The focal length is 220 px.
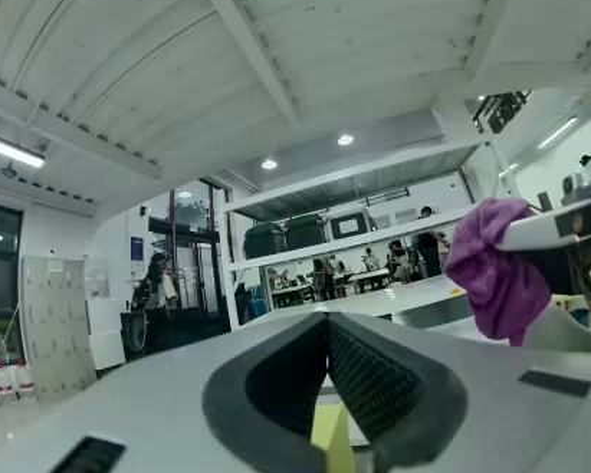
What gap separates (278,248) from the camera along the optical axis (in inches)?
61.13

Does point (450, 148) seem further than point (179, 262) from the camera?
No

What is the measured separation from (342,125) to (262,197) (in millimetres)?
1190

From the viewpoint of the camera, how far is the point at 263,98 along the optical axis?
1.792 meters

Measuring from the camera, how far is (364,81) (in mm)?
1687

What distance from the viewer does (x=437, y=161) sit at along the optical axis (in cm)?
128.2

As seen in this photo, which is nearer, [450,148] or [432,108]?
[450,148]

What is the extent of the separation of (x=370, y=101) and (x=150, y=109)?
213.3 cm

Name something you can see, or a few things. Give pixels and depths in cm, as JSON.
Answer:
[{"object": "cloth", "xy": [496, 265], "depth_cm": 15.2}]

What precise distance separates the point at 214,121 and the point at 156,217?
375.2 centimetres

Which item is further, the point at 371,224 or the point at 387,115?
the point at 387,115

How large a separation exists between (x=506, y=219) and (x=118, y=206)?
4140mm

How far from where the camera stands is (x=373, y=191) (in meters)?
1.786

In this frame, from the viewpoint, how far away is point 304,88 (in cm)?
173.2

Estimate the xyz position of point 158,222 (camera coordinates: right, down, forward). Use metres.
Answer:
(-3.223, -0.270, 4.749)

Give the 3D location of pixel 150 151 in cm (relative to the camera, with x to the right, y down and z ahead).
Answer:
(-174.3, -94.8, 222.3)

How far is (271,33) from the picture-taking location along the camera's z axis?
3.773 feet

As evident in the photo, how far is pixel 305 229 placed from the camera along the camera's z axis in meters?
1.494
